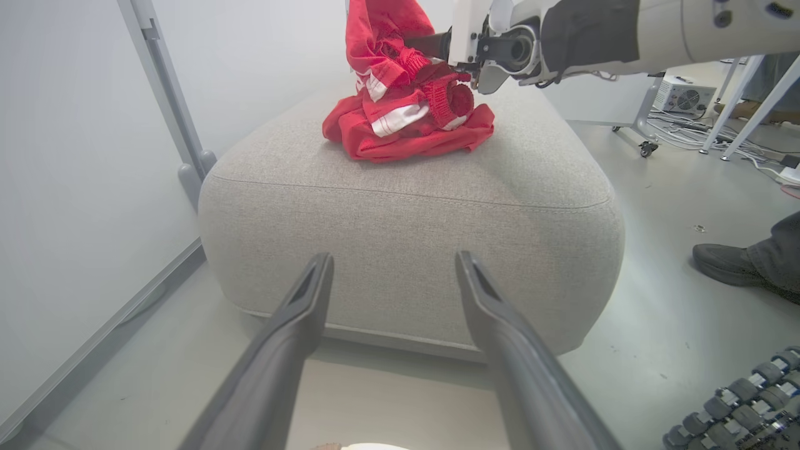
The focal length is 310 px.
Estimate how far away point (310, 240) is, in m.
0.364
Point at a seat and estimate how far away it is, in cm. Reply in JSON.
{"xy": [406, 205], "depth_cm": 33.5}
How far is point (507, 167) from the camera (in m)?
0.348
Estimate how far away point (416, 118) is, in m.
0.322
